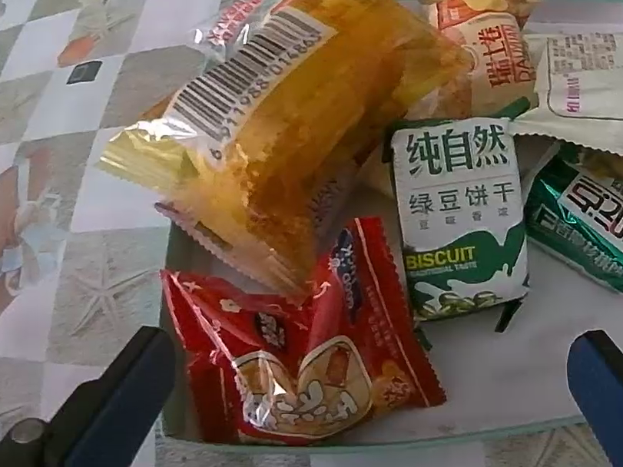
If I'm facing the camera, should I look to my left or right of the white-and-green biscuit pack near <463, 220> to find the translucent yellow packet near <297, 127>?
right
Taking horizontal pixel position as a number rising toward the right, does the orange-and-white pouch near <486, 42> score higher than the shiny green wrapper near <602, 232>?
no
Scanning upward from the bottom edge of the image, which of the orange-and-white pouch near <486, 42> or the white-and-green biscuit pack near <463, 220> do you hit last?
the orange-and-white pouch
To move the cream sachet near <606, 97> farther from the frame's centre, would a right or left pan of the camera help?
left
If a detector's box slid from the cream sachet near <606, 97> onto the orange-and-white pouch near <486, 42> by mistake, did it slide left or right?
left
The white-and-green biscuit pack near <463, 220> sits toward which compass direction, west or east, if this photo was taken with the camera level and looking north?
east
